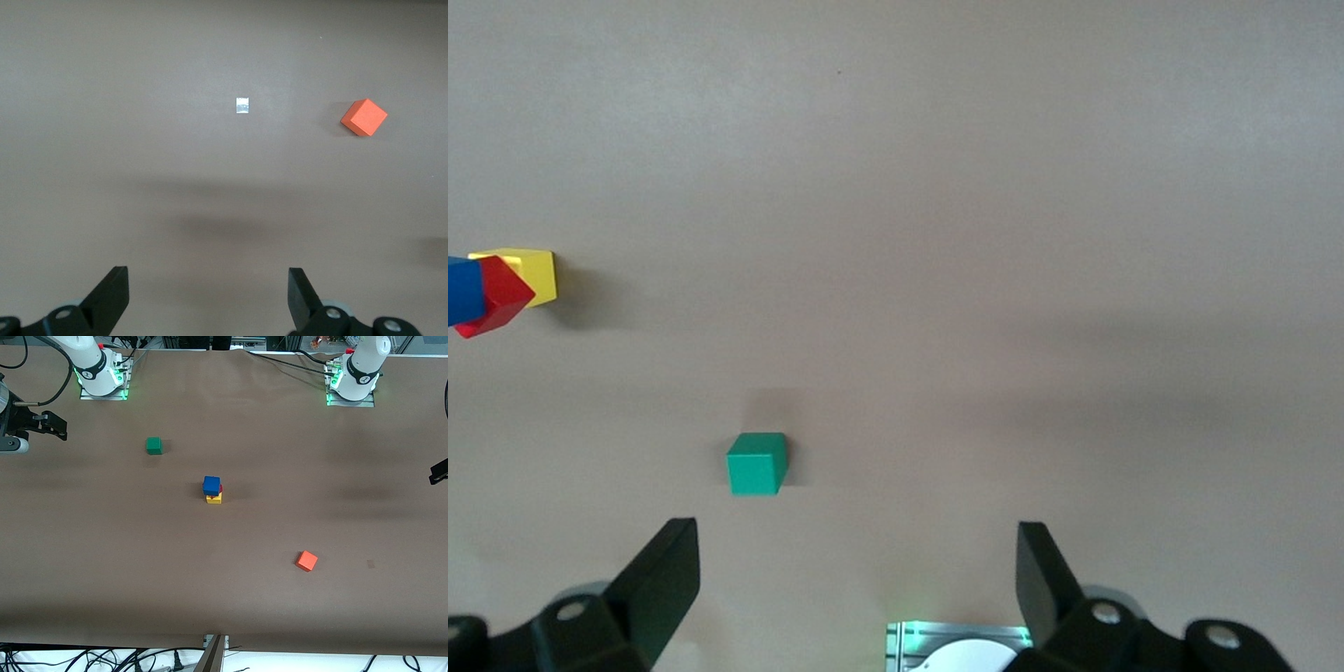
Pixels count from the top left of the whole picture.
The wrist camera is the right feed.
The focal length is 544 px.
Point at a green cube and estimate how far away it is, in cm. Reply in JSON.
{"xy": [755, 465], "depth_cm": 55.0}
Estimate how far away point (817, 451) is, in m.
0.604
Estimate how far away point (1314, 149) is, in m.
0.506
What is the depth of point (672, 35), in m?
0.489
